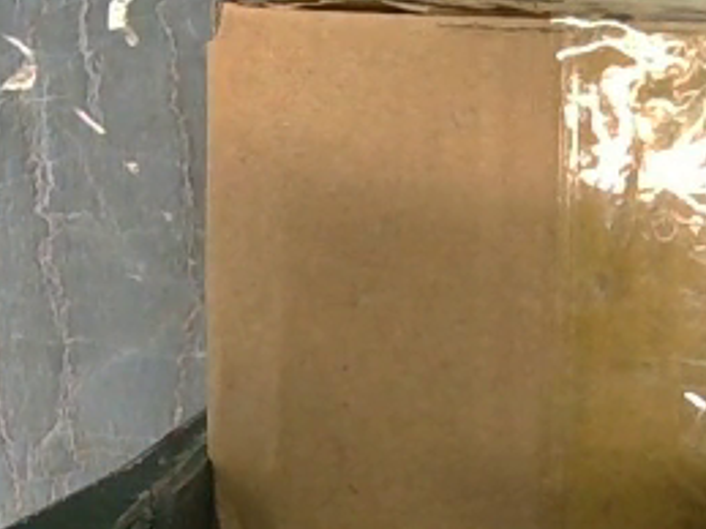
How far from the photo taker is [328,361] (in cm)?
10.9

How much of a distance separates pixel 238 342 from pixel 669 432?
45 mm

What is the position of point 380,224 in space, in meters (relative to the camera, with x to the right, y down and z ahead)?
(0.003, -0.004, 0.107)

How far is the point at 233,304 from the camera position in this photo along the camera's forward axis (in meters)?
0.11

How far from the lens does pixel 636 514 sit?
10.4 cm

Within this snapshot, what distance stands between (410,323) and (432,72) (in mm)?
25

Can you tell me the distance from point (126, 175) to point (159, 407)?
0.159 feet

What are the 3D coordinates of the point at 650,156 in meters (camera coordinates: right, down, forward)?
(0.029, -0.011, 0.102)

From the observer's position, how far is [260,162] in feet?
0.36

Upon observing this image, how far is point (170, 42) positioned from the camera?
226mm

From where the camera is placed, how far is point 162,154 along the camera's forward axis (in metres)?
0.23

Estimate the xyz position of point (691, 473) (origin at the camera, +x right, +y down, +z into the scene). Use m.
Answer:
(0.034, 0.021, 0.103)

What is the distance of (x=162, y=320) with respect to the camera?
0.23 meters

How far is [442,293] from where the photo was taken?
0.11 m

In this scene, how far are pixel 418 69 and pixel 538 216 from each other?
1.9cm

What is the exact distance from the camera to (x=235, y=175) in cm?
11.1

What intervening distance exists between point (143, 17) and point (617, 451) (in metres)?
0.16
